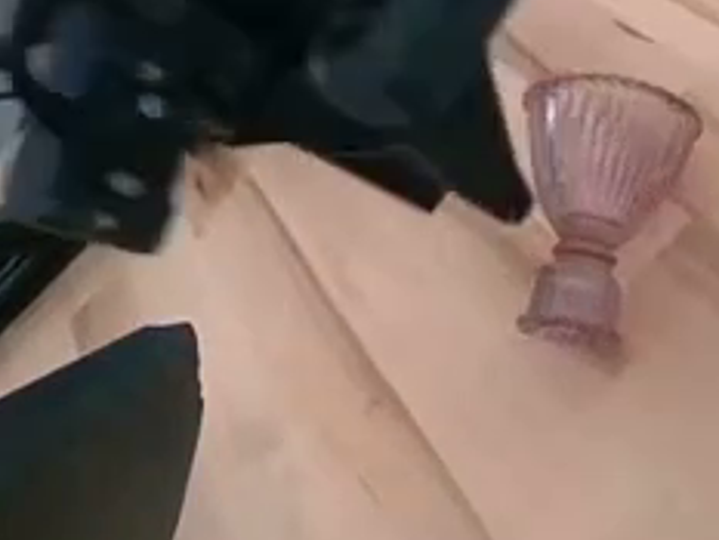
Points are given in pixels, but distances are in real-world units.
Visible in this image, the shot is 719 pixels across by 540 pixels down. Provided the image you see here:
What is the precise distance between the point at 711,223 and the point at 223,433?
243 mm

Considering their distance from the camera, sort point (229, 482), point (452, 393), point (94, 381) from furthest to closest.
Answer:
point (229, 482) > point (452, 393) > point (94, 381)

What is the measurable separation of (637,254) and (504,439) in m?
0.09

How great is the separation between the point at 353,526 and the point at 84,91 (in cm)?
23.0

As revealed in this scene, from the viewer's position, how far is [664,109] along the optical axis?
38.0cm

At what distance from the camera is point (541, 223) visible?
0.42 metres

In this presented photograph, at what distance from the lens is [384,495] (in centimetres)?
40.5

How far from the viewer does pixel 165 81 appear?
0.25 meters

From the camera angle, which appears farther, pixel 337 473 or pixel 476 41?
pixel 337 473

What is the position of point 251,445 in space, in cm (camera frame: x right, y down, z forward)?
(-4.6, 7.8, 46.5)

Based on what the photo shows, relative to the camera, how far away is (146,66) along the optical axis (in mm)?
244

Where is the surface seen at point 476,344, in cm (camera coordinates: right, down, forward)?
(4.9, 3.0, 41.1)

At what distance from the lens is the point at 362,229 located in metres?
0.49

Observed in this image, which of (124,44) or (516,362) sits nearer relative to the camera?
(124,44)

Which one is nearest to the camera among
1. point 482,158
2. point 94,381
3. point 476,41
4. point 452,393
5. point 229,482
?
point 94,381

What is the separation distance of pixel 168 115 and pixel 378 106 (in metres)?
0.07

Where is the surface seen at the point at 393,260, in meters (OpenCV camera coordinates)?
(0.017, -0.005, 0.463)

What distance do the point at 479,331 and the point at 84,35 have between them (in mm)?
222

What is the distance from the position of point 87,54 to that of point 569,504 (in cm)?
22.1

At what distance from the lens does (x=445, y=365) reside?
0.41 m

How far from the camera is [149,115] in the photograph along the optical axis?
24.8cm

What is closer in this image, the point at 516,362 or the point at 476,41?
the point at 476,41

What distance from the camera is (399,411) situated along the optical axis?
419 millimetres
